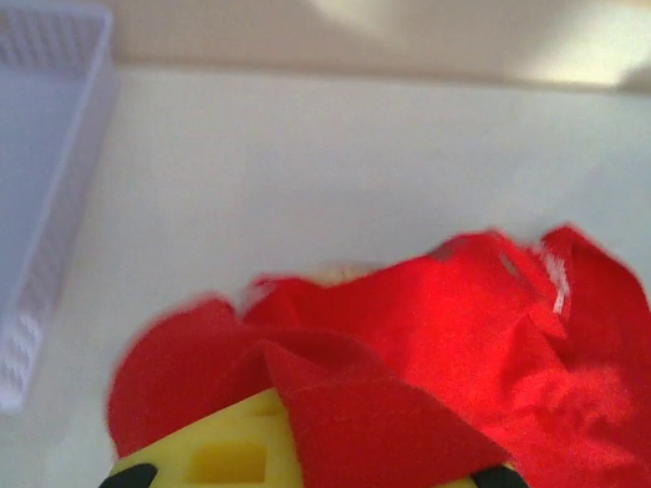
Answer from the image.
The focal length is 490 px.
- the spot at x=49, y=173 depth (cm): 41
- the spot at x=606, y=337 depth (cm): 42
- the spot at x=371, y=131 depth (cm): 51
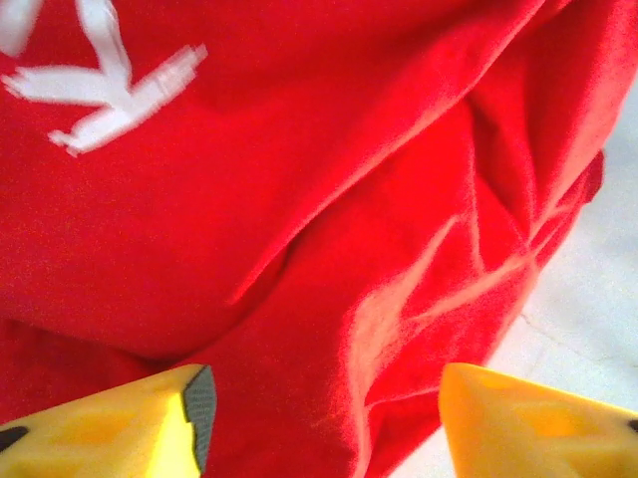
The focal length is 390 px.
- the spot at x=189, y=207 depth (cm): 12
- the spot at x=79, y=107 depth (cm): 12
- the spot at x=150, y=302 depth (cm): 13
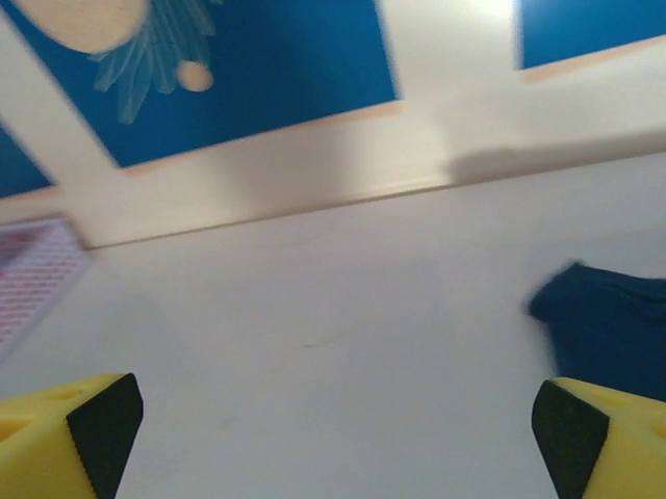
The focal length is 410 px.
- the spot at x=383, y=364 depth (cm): 36
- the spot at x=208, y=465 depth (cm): 34
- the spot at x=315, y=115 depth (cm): 49
